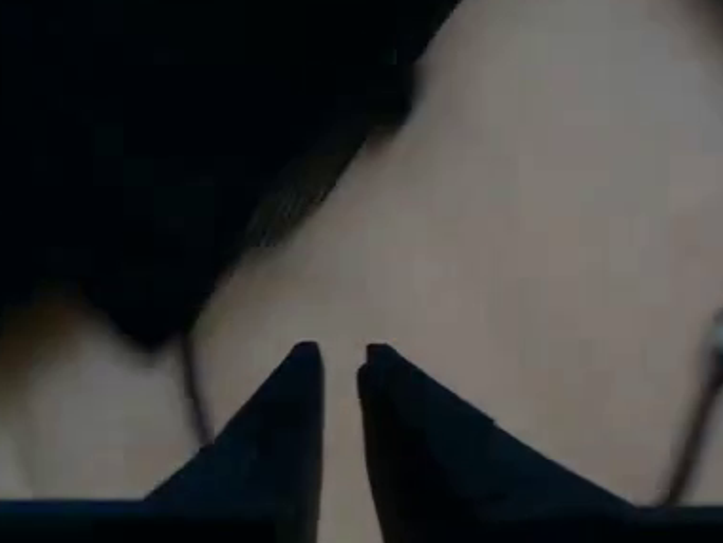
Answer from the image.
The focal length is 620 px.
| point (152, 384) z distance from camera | 21.9 centimeters. |
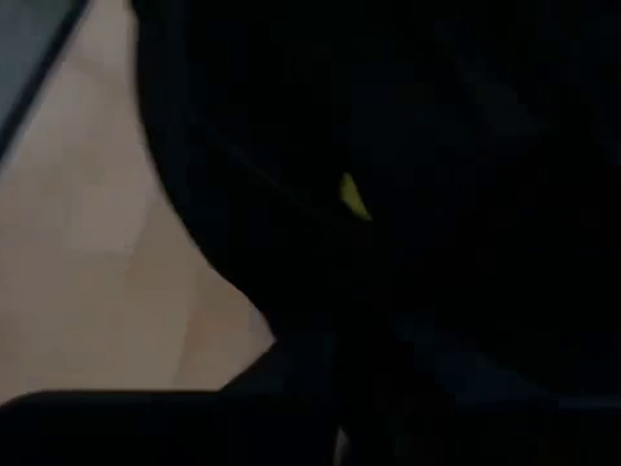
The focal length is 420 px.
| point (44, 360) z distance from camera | 20.0 centimeters. |
